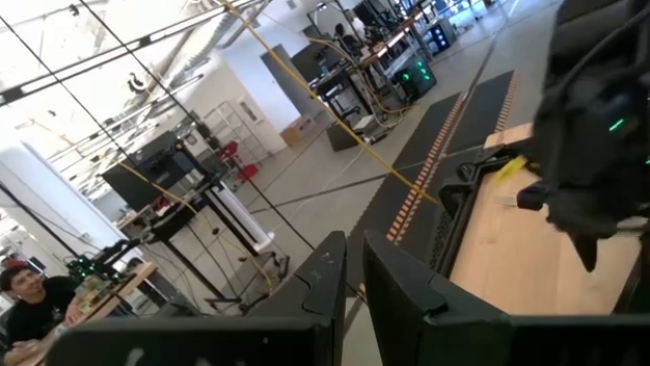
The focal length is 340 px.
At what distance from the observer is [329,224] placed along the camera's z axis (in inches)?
129.97

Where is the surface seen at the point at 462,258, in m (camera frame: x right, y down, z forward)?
(0.237, 0.130, 0.572)

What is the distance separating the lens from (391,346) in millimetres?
79

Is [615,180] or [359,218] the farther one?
[359,218]

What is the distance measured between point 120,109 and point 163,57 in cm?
102.1

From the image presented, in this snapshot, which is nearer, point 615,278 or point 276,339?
point 276,339

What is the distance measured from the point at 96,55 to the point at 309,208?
2932 mm

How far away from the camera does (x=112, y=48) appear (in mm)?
3820

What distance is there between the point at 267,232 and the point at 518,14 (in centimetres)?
501.6

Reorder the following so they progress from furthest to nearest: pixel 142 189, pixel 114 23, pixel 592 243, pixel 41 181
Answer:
1. pixel 114 23
2. pixel 41 181
3. pixel 142 189
4. pixel 592 243

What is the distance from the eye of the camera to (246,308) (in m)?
2.765

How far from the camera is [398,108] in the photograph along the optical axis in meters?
5.068

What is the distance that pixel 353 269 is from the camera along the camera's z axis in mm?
2403

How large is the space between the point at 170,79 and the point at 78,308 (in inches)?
157.78

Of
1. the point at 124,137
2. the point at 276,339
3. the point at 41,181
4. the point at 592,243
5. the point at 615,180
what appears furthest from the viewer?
the point at 124,137

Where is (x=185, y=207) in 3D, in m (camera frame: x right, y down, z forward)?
(-1.153, 0.203, 2.779)

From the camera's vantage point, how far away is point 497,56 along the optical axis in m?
4.261

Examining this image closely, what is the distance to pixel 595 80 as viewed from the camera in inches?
10.51

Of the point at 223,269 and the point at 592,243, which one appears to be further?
the point at 223,269

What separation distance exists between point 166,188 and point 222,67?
3510 mm

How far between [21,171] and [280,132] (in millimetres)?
3728

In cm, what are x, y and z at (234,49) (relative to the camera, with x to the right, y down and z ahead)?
(-151.1, -221.9, 559.8)

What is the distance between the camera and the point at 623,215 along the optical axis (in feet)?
0.923
